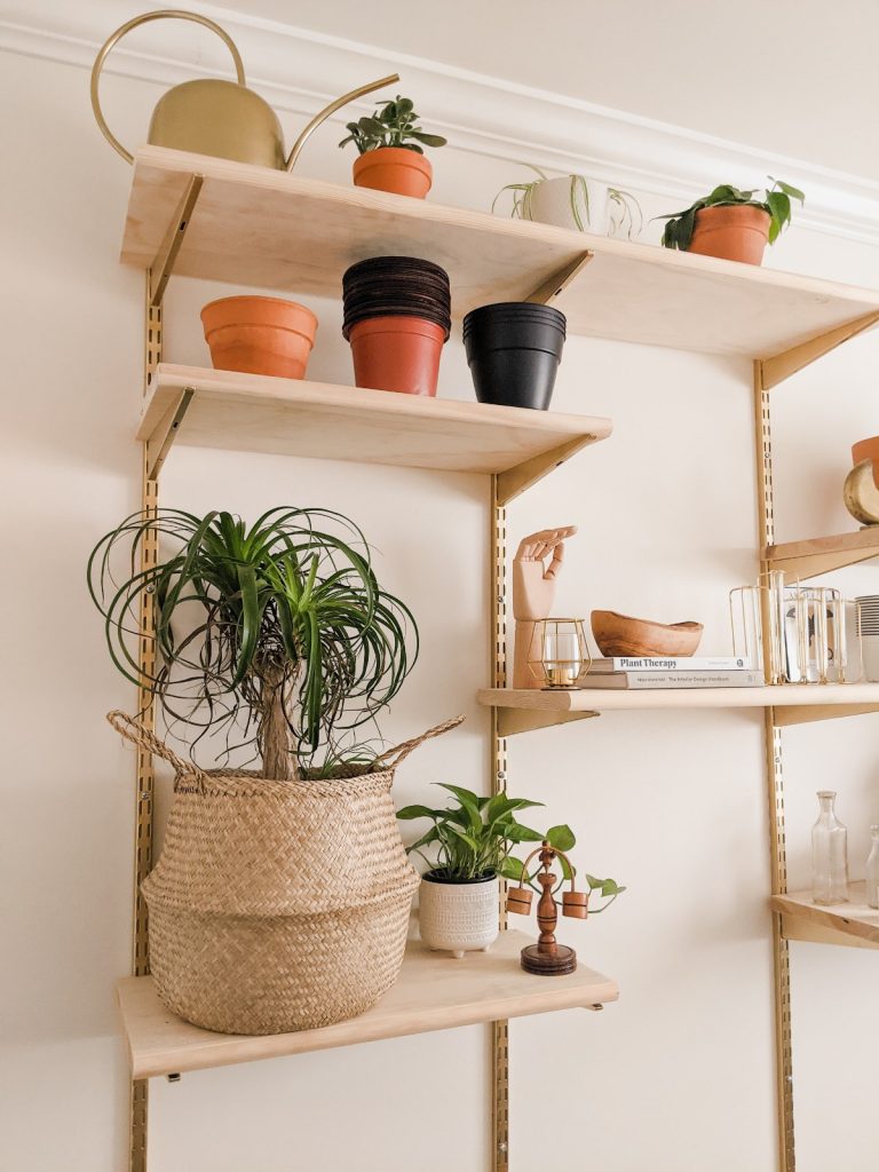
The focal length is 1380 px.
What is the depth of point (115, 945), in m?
1.76
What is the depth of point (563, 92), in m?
2.06
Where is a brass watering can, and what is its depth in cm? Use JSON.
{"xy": [215, 109], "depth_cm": 168.2}
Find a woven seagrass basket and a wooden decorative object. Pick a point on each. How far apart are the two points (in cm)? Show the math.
Woven seagrass basket: pixel (277, 895), depth ~ 153.2 cm
Wooden decorative object: pixel (535, 595), depth ~ 190.2 cm
Offset across the image ~ 45.5 cm
Depth offset = 190.2 - 153.2 = 37.0 cm
Distance = sqrt(offset across the image**2 + depth offset**2) = sqrt(45.5**2 + 37.0**2) = 58.6 cm
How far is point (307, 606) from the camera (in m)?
1.63
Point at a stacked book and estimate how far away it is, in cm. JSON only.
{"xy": [673, 672], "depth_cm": 185.1}
